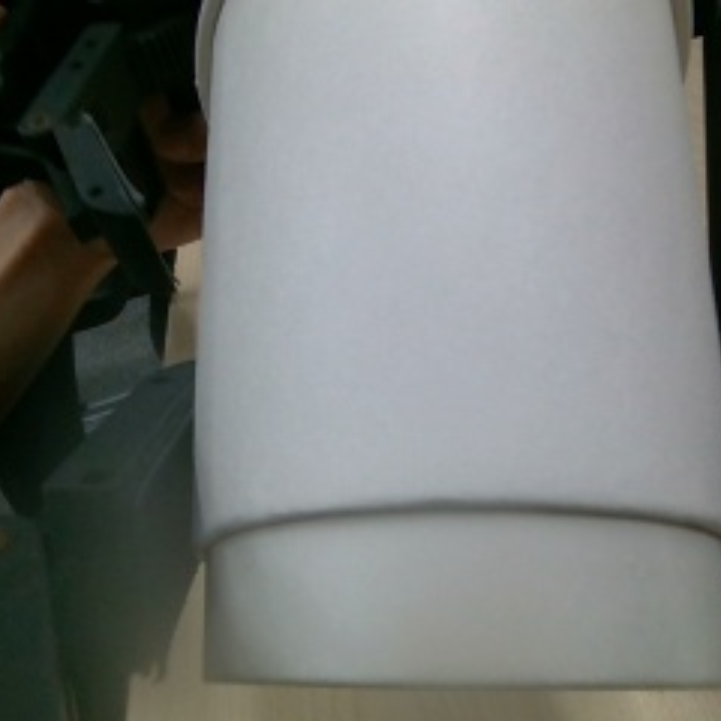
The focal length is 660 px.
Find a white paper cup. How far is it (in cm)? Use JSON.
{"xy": [458, 346], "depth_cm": 5.9}
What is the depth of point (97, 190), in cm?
12.5
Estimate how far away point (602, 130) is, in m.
0.066
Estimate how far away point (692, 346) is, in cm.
6.7
